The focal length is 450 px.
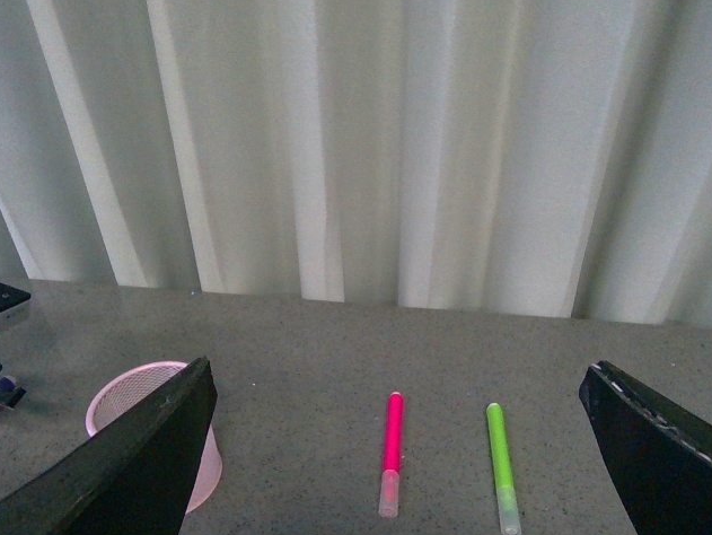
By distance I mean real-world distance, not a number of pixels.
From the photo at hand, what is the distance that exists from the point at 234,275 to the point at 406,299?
25.6 cm

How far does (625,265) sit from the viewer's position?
1.892 ft

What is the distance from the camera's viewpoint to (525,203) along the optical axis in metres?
0.557

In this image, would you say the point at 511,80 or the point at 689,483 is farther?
the point at 511,80

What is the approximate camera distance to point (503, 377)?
1.662 feet

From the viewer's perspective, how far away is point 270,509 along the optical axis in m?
0.374

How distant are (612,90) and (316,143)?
1.057 feet

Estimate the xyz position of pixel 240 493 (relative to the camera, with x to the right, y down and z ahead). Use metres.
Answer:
(-0.100, 0.197, 0.386)

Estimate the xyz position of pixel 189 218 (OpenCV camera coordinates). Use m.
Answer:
(-0.228, -0.067, 0.613)

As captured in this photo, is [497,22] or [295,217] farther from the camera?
[295,217]

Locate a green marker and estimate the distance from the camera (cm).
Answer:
(501, 462), 39.5 cm

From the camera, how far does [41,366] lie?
532 millimetres

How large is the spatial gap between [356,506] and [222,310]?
34.4cm

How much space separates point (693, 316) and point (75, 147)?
0.856 metres

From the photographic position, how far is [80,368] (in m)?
0.529

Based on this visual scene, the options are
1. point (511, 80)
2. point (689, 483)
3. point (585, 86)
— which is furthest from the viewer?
point (511, 80)

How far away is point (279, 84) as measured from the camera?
545 millimetres

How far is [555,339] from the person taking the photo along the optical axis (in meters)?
0.567
